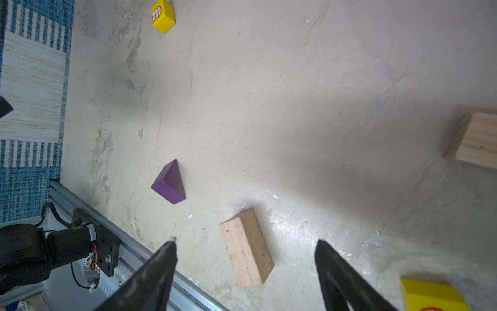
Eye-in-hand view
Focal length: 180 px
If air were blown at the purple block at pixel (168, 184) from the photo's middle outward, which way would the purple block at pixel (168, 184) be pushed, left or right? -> left
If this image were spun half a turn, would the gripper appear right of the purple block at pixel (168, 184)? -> no
